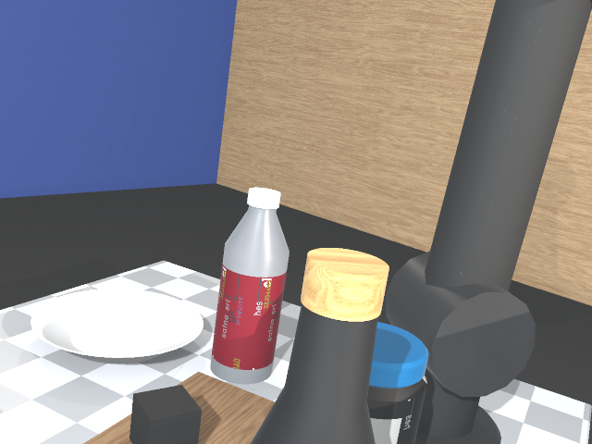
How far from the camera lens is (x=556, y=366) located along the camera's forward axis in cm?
243.5

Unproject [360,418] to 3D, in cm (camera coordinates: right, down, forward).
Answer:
(2.4, 7.2, 22.1)

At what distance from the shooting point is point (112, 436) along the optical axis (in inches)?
18.70

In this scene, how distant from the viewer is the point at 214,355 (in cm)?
58.7

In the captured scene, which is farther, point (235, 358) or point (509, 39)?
point (235, 358)

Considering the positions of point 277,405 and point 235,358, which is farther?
point 235,358

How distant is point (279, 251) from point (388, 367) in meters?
0.251

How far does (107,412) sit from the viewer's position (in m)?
0.506

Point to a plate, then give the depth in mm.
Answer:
[117, 325], 654 mm

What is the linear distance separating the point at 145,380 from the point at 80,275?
7.495 feet

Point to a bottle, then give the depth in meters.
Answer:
(251, 293), 0.554 meters

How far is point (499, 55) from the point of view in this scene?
1.352 feet

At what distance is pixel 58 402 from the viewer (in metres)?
0.510

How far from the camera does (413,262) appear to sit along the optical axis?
0.499m

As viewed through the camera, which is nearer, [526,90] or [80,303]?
[526,90]

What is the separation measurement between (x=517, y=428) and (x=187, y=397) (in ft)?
1.030

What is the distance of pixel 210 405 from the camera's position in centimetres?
53.3

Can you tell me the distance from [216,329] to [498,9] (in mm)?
371

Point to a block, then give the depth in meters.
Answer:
[165, 417], 0.440 meters

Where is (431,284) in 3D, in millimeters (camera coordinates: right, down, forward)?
(104, 48, 459)
